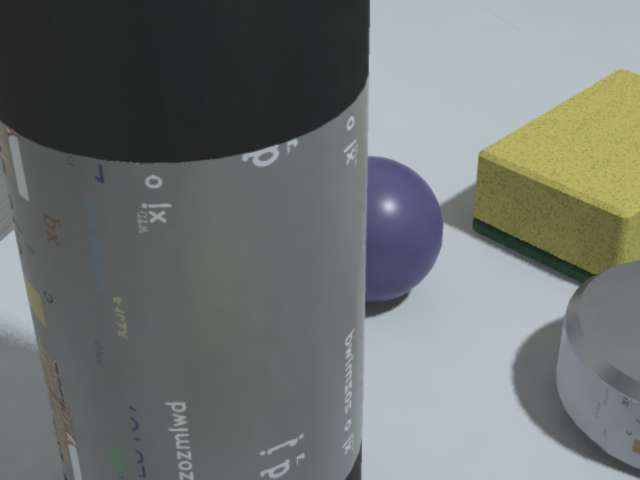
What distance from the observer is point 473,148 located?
0.533m

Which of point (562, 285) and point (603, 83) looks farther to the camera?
point (603, 83)

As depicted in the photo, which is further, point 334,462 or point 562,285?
point 562,285

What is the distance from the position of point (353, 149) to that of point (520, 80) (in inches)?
14.55

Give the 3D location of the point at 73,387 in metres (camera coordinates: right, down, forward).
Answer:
(-0.060, 0.036, 0.266)

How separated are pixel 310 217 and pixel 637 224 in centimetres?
21.9

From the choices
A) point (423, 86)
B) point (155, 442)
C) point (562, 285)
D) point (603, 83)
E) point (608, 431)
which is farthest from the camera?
point (423, 86)

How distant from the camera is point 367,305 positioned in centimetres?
43.1

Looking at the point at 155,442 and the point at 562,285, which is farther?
the point at 562,285

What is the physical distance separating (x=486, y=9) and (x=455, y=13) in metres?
0.021

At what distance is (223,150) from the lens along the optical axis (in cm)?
21.9

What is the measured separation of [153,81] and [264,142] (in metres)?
0.027

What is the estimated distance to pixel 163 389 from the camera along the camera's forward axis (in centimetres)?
25.2

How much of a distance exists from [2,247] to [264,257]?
26.1 cm

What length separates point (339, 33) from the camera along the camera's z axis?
22.3cm

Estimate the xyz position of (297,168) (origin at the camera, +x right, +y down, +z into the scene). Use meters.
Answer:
(-0.005, -0.015, 0.230)

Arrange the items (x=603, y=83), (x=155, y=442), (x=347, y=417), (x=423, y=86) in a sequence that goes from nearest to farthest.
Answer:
(x=155, y=442) → (x=347, y=417) → (x=603, y=83) → (x=423, y=86)

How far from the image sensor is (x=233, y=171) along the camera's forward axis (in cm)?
22.2

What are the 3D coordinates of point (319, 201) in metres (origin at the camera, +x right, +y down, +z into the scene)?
(0.000, -0.008, 0.240)

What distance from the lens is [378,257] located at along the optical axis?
0.399 m

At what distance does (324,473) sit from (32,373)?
0.154 metres

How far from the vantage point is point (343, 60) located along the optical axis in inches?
9.00

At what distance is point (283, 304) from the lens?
0.811ft
